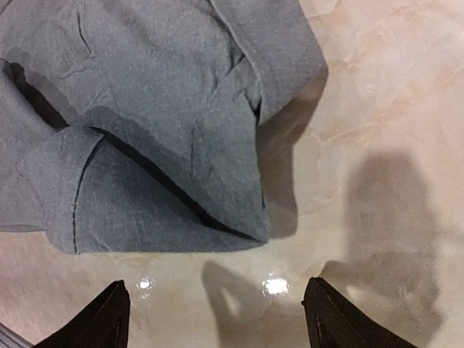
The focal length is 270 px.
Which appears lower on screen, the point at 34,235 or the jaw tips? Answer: the jaw tips
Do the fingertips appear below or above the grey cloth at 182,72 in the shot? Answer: below
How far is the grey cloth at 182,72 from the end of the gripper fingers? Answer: 9.3 cm
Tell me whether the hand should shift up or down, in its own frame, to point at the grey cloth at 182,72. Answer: up
